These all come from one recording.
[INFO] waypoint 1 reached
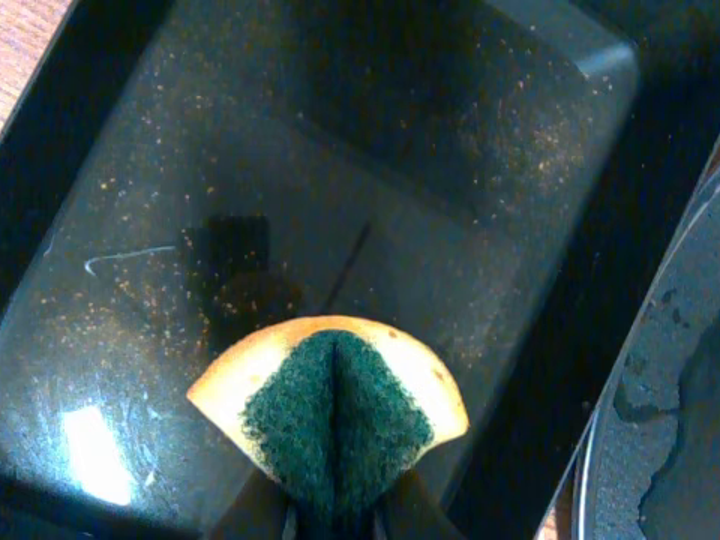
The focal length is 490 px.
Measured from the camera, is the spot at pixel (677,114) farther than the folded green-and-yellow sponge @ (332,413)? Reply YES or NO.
YES

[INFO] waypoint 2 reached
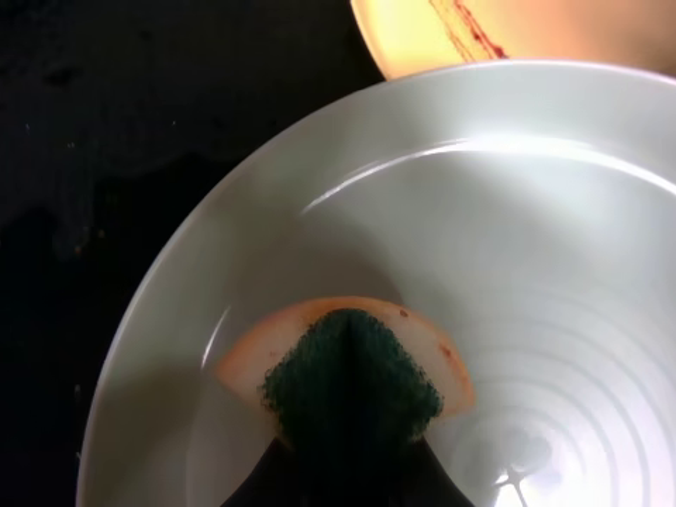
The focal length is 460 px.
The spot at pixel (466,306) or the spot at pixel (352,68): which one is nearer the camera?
the spot at pixel (466,306)

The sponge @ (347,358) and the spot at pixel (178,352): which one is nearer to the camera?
the sponge @ (347,358)

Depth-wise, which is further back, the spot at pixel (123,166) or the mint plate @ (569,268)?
the spot at pixel (123,166)

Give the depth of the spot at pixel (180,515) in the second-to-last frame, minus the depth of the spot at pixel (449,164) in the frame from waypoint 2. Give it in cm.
4.4 cm

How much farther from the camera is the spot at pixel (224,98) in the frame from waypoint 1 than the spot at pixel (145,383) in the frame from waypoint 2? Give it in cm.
6.0 cm

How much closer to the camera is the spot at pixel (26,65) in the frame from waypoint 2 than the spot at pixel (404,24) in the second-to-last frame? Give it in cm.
3.1 cm

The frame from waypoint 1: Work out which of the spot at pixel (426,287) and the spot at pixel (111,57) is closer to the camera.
the spot at pixel (111,57)

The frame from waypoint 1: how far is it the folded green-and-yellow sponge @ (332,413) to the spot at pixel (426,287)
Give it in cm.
about 11.2 cm

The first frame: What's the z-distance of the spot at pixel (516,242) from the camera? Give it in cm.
about 19.3 cm

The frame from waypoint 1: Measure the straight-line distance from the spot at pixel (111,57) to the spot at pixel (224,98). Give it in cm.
about 3.5 cm

